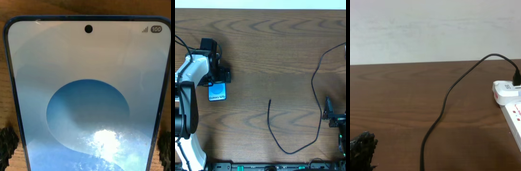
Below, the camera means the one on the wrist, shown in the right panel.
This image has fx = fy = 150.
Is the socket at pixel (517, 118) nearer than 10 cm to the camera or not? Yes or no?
No
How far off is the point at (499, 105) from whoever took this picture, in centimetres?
~36.7 cm
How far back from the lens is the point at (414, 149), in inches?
~11.2 in
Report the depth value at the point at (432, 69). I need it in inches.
~22.3 in
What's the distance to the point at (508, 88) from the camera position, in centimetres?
~32.5 cm
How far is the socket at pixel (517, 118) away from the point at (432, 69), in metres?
~0.346 m
